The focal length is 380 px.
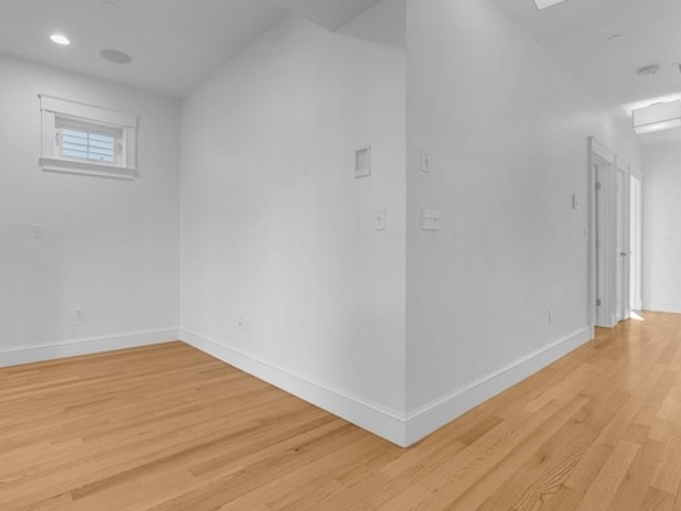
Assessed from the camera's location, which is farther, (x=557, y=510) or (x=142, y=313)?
(x=142, y=313)

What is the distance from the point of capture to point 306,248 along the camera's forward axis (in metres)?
2.63

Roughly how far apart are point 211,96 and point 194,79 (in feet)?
1.05

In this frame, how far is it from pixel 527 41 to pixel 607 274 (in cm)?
334

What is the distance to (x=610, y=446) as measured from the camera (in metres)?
2.02

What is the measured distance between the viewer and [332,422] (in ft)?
7.48

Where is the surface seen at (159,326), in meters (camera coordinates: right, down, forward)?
(-2.06, 0.80, 4.26)

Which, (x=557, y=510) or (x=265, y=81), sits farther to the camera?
(x=265, y=81)

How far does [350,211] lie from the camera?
7.57 feet

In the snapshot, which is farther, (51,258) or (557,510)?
(51,258)

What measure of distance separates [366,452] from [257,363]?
55.3 inches

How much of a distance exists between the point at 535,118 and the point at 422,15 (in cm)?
168

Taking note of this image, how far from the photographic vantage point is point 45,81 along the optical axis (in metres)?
3.55

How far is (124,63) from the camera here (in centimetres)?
353

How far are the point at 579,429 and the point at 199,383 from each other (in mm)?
2563

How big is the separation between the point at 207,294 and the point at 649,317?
248 inches

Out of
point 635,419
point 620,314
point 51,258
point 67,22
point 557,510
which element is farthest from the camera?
point 620,314

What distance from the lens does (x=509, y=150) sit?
2.90m

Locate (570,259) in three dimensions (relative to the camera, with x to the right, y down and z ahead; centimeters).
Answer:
(230, 4, 387)

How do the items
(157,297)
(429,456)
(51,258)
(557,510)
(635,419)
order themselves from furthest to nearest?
(157,297) → (51,258) → (635,419) → (429,456) → (557,510)

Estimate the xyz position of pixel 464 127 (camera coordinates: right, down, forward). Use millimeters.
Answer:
(786, -819, 2441)

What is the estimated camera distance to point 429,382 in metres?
2.18

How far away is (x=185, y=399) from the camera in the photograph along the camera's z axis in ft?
8.67
